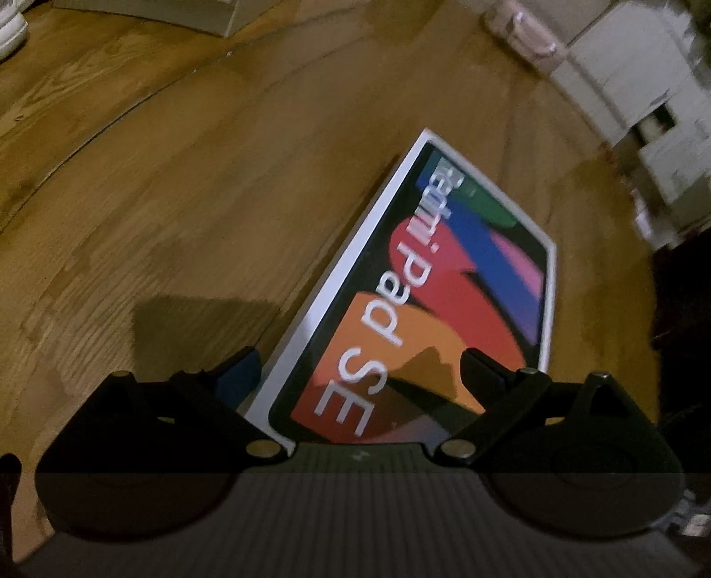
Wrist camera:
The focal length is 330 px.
Work out how far the spot at pixel column 283, row 377 is from the wooden floor at column 177, row 213. No need to be exact. Tell me briefly. I'd say 13 cm.
please estimate depth for the wooden floor at column 177, row 213
No need to be exact. Tell me briefly. Estimated at 19 cm.
How far off is the redmi pad se box at column 426, row 303 from the pale bag at column 520, row 22? No need to be exact. Tell me briefly. Approximately 100 cm.
